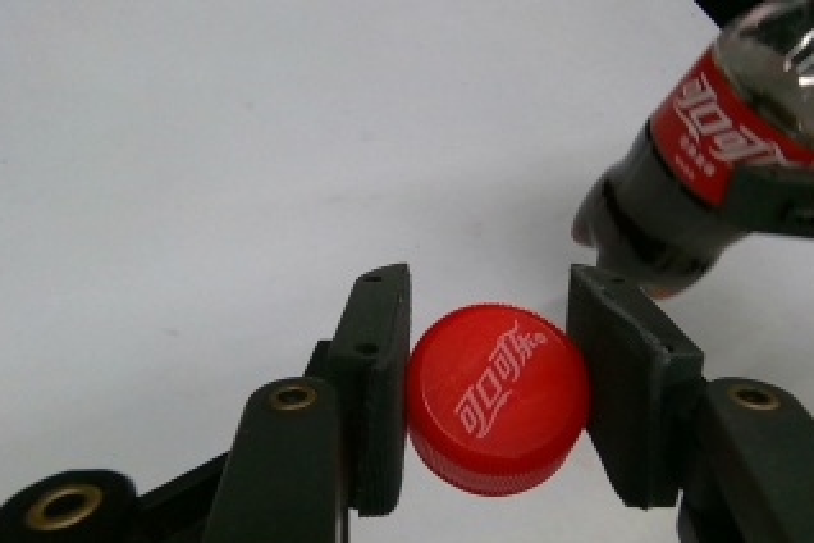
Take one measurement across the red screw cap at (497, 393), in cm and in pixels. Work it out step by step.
Physical size: about 3.2 cm
Endpoints: (497, 303), (497, 495)
Apparent size = 495 - 303 = 192 px
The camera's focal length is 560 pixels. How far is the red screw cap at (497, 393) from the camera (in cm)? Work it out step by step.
Distance from the camera = focal length * physical size / apparent size = 560 * 3.2 / 192 = 9.3 cm
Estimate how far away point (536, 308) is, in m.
0.297
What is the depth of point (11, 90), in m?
0.254
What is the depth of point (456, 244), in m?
0.300
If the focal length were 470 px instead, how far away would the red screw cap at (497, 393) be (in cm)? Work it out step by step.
Distance from the camera = focal length * physical size / apparent size = 470 * 3.2 / 192 = 7.8 cm
